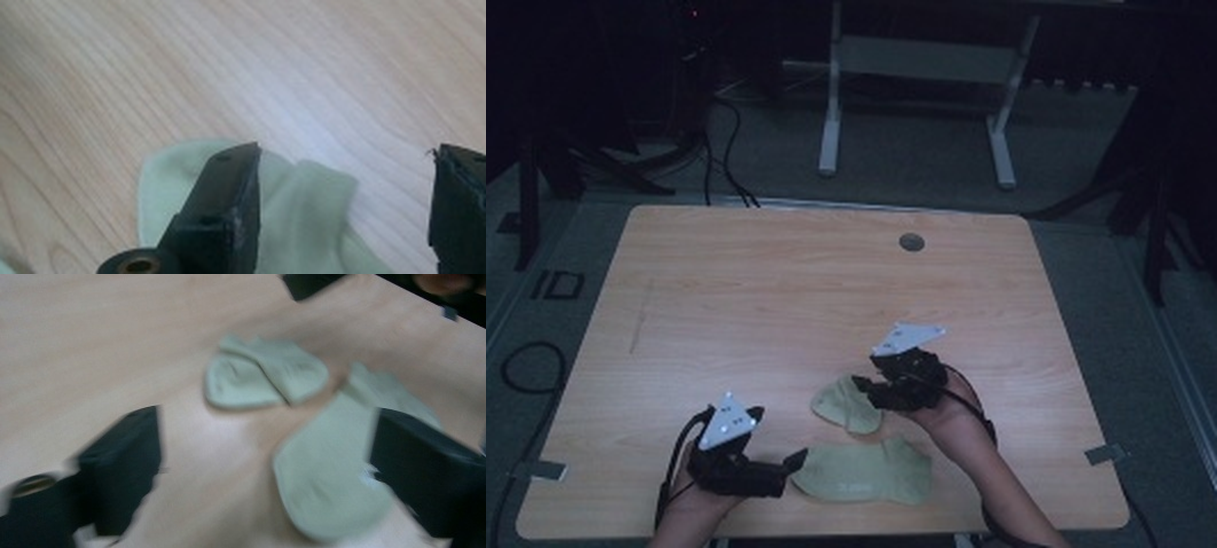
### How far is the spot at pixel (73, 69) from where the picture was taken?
222mm

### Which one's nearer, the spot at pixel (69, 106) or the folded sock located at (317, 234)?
the folded sock located at (317, 234)

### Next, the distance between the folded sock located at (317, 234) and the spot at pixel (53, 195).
100mm

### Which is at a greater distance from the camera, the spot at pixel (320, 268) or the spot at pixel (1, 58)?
the spot at pixel (1, 58)

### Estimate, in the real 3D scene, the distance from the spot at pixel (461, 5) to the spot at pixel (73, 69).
179mm

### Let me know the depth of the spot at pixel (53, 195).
193mm

